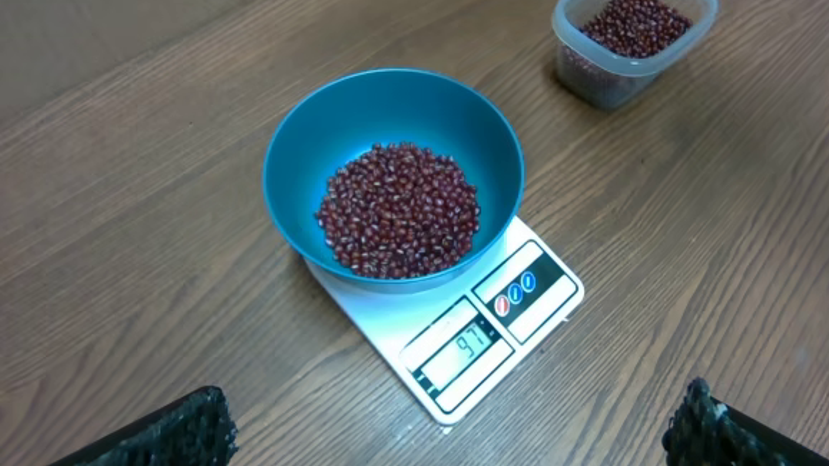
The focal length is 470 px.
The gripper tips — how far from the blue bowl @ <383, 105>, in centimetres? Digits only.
30.2
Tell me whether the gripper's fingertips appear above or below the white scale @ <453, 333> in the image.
below
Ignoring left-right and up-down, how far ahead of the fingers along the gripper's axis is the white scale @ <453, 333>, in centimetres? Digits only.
20.6
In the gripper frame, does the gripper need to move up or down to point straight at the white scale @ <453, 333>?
down
